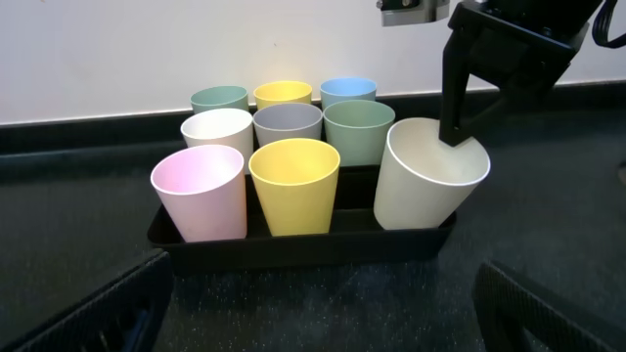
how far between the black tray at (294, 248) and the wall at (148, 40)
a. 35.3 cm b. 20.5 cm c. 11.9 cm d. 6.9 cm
a
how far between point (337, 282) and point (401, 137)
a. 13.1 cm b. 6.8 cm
a
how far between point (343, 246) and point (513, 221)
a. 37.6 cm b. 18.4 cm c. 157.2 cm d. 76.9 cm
b
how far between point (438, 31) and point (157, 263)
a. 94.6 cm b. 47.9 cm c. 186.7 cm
b
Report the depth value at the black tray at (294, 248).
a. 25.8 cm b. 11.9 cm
a
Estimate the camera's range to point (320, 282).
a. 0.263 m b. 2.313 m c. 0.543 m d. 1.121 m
a
